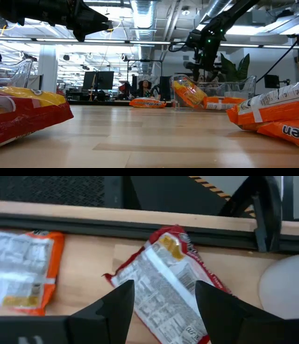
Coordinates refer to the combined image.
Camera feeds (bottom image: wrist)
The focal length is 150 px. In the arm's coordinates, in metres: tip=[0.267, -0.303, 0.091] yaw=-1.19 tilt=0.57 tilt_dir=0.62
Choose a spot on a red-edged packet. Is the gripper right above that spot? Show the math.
Red-edged packet: at (163, 292)
Where the gripper would land: (168, 288)
Offset right in the picture ≈ -0.006 m
Offset up in the picture ≈ -0.004 m
Picture right, in the arm's axes = (cos(yaw), sin(yaw)) = (cos(-1.19), sin(-1.19)) = (0.372, -0.928)
Picture up, in the arm's axes = (-sin(yaw), cos(yaw)) = (0.928, 0.372)
Move = offset right * picture right + offset up * picture up = -0.006 * (0.372, -0.928) + (-0.004) * (0.928, 0.372) = (-0.006, 0.004) m
Target = tip + move = (0.267, -0.303) + (-0.006, 0.004) = (0.261, -0.299) m
Distance to move = sqrt((-0.006)^2 + 0.004^2) = 0.007 m
Lined up (within 0.02 m)? 0.007 < 0.02, so yes
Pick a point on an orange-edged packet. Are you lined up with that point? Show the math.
Orange-edged packet: at (25, 271)
Where the gripper would land: (168, 288)
Offset right in the picture ≈ -0.183 m
Offset up in the picture ≈ 0.021 m
Picture right, in the arm's axes = (cos(yaw), sin(yaw)) = (cos(-1.19), sin(-1.19)) = (0.372, -0.928)
Picture up, in the arm's axes = (-sin(yaw), cos(yaw)) = (0.928, 0.372)
Move = offset right * picture right + offset up * picture up = -0.183 * (0.372, -0.928) + 0.021 * (0.928, 0.372) = (-0.049, 0.178) m
Target = tip + move = (0.267, -0.303) + (-0.049, 0.178) = (0.218, -0.125) m
Distance to move = sqrt((-0.049)^2 + 0.178^2) = 0.185 m
Lined up (within 0.02 m)? 0.185 >= 0.02, so no
